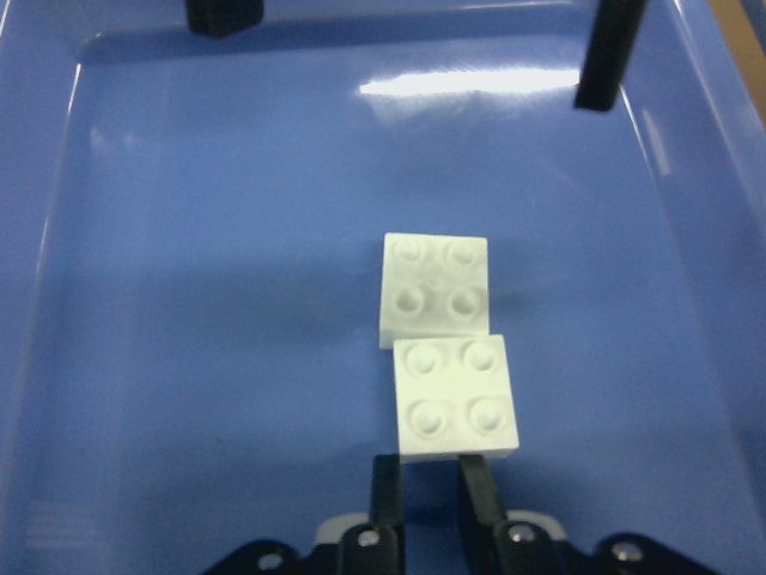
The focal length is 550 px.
Q1. What's the along-axis gap between the gripper tips and the white block at pixel 435,290, in inches?
A1. 0.4 inches

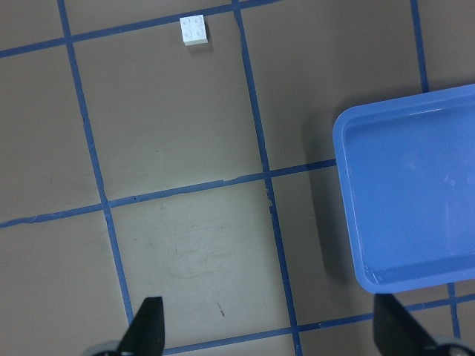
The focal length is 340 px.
Q2. What's the along-axis gap between the gripper tips and the white block, in inches?
A2. 12.6 inches

